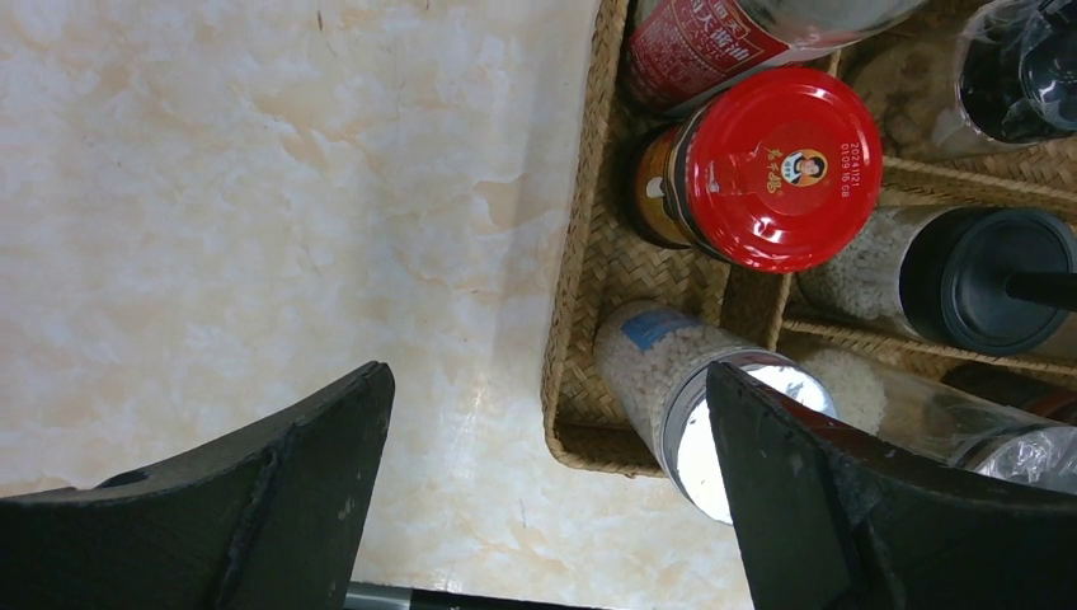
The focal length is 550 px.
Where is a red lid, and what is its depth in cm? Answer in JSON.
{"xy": [782, 165], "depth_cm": 17.7}
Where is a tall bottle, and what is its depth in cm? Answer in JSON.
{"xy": [705, 43], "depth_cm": 18.2}
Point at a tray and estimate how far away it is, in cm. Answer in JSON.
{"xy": [619, 270], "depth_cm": 31.8}
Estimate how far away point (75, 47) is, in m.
0.27
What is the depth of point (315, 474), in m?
0.10
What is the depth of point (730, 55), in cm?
17.7
